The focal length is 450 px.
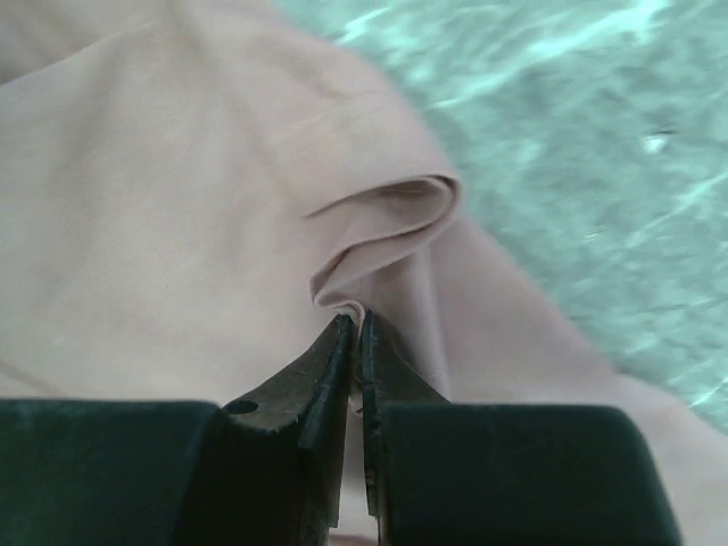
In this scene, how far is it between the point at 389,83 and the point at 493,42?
3.7cm

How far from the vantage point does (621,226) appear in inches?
6.41

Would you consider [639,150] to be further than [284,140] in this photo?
Yes

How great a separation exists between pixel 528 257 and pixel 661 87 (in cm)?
7.4

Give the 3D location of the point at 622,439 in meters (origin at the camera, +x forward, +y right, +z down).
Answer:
(0.032, 0.018, 0.012)

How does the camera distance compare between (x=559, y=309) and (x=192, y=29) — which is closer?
(x=192, y=29)

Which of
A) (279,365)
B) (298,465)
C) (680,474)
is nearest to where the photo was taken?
(298,465)

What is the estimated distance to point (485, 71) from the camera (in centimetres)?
14.6

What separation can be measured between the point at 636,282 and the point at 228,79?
0.522ft

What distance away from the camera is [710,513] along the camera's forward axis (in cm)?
18.9

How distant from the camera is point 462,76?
14.6cm

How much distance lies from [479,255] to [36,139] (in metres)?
0.14

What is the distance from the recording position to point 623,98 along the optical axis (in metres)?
0.15

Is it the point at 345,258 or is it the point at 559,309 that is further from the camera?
the point at 559,309

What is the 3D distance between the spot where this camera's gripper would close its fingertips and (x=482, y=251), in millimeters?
50

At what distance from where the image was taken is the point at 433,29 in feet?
0.47

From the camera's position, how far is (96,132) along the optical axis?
130 mm

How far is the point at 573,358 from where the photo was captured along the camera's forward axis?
16.6cm

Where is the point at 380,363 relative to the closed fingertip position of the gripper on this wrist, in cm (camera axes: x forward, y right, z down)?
(-4.9, 0.7, 0.2)

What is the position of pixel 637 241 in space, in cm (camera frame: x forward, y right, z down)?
(16.5, 9.8, -1.1)

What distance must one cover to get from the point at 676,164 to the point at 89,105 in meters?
0.19

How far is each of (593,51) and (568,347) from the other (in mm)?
103

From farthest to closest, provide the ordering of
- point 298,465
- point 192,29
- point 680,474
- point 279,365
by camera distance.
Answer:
point 680,474
point 279,365
point 192,29
point 298,465

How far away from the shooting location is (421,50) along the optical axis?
143 mm

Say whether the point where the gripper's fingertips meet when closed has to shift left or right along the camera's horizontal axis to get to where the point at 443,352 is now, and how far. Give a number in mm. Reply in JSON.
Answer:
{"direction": "right", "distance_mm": 29}

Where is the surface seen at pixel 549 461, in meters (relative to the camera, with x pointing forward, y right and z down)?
(0.031, 0.012, 0.013)

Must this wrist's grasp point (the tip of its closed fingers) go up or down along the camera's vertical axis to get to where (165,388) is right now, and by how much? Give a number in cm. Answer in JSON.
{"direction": "down", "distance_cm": 2.1}
